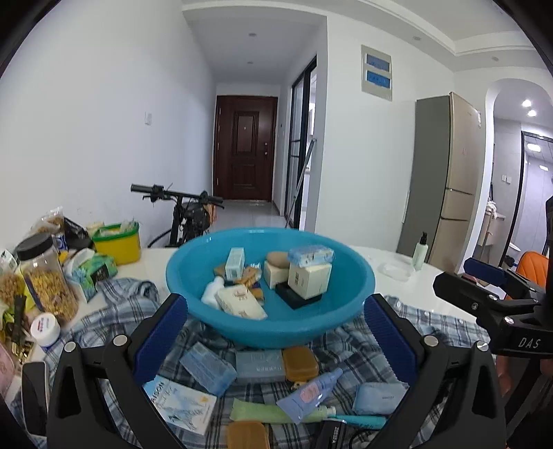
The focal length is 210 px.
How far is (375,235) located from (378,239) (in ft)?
0.22

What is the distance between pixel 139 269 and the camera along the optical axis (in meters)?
0.46

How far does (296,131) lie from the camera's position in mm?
2721

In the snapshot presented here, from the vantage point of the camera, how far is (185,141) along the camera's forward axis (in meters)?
2.00

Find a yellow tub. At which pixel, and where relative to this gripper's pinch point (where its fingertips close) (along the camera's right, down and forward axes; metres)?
[119, 243], offset (-0.396, -0.008, 0.300)

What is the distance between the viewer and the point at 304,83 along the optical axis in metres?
2.17

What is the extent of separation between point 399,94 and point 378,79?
0.25 m

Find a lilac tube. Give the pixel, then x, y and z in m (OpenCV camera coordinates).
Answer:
[307,395], at (0.035, 0.183, 0.186)

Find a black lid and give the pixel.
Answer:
[34,246]

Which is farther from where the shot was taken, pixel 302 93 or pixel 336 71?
pixel 302 93

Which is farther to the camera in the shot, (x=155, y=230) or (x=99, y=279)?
(x=155, y=230)

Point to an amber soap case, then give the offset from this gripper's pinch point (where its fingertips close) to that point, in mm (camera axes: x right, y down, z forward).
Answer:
(299,362), offset (31, 133, 107)

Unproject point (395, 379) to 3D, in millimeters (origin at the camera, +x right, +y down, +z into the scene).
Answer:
(170, 208, 211)

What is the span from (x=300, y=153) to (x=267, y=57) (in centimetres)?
157.5

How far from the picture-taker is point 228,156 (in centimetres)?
398.6

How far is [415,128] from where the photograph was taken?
151.6 cm

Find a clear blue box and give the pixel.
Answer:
[207,368]

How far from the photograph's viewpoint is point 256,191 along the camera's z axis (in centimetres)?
434.4

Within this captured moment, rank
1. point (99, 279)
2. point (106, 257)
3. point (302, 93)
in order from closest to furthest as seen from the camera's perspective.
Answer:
point (99, 279)
point (106, 257)
point (302, 93)

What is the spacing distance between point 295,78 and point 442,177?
238.6 centimetres

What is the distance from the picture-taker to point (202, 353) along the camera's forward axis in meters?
0.23

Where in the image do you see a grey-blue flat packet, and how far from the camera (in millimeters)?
(259,366), 236 millimeters

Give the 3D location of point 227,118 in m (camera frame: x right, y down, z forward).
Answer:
(-0.947, -2.247, 3.680)
